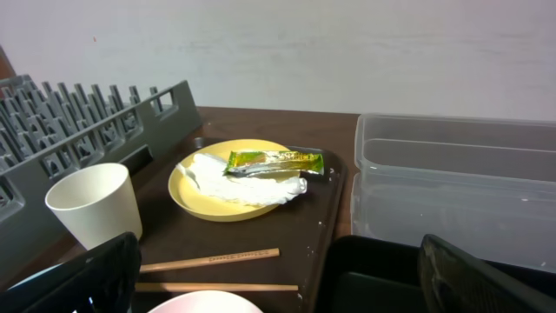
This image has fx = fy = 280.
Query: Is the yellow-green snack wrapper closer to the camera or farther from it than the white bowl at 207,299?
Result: Farther.
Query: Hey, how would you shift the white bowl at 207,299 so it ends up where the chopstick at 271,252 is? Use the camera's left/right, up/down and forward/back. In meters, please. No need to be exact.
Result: Right 0.05 meters / up 0.02 meters / forward 0.07 meters.
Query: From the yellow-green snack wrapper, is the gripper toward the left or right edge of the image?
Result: Right.
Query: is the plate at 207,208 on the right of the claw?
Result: No.
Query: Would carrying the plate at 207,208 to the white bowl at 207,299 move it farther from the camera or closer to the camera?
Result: Closer.
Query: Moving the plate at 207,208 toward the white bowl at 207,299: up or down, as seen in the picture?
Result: Down.
